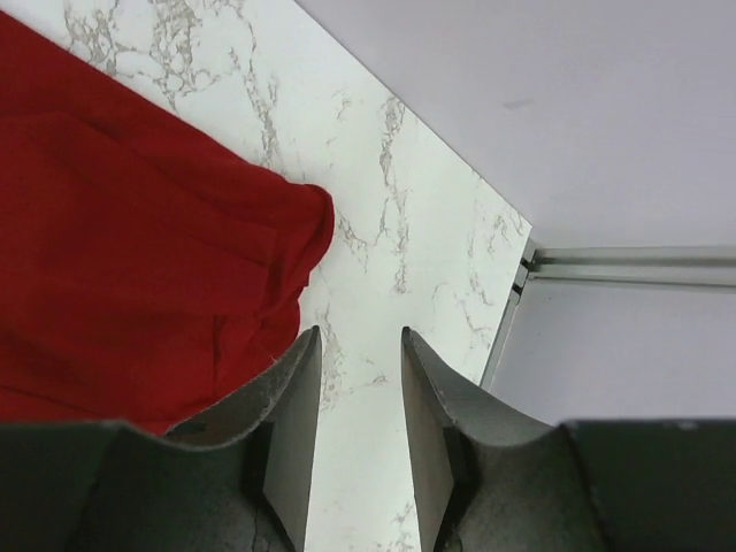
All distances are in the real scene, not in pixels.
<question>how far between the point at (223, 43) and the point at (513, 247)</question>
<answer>approx. 30.4 centimeters</answer>
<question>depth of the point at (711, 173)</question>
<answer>approx. 28.4 centimeters</answer>
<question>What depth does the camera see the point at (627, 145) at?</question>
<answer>approx. 29.3 centimeters</answer>
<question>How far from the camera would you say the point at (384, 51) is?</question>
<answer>approx. 30.3 centimeters</answer>
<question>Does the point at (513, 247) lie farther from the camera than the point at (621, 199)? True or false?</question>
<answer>true</answer>
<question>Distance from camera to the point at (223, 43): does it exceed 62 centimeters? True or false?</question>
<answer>false</answer>
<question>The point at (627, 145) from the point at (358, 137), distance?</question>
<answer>approx. 18.1 centimeters</answer>
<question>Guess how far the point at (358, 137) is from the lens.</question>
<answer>approx. 32.4 centimeters</answer>
